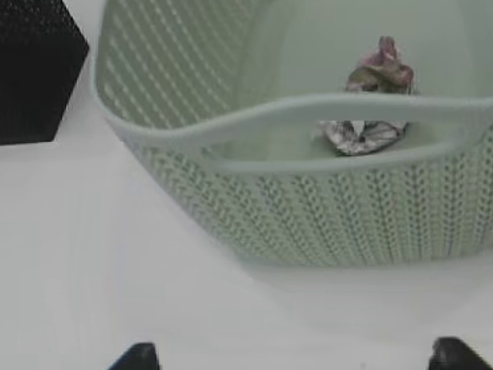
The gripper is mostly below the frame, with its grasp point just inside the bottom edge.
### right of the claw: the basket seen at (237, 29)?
no

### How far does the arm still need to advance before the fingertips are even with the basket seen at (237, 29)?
0.232 meters

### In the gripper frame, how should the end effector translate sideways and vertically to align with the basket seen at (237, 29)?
left: 0.021 meters / up: 0.027 meters

